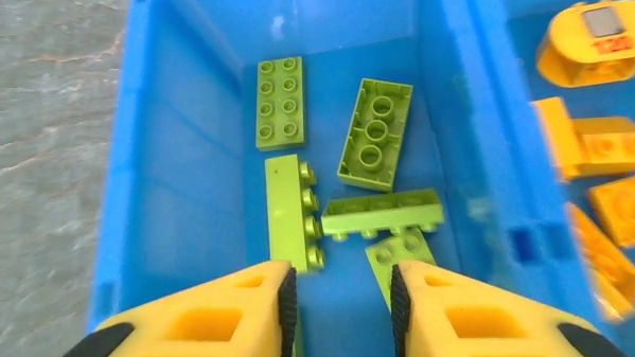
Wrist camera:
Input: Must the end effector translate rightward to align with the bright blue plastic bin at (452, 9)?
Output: yes
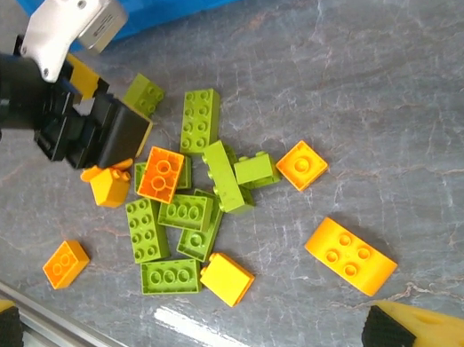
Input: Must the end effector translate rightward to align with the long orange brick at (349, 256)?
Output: yes
